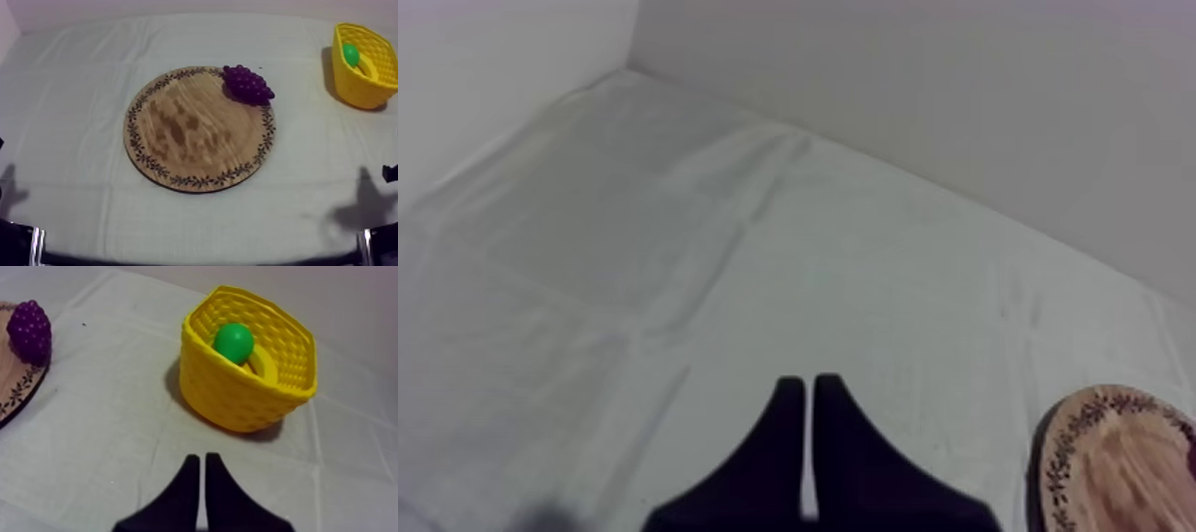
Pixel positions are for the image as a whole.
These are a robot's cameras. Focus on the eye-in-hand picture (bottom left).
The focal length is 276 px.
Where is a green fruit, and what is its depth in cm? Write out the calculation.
Location: (234, 342)
Endpoints: (217, 330), (251, 352)
Size in the image = √((251 - 217)² + (352 - 330)²) = 40 px
Real size ≈ 6.3 cm
Distance from the camera = focal length · real size / size in the image = 276 · 6.3 / 40 = 43.5 cm
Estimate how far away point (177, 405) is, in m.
0.352
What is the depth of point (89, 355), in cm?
35.5
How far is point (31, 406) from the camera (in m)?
0.270
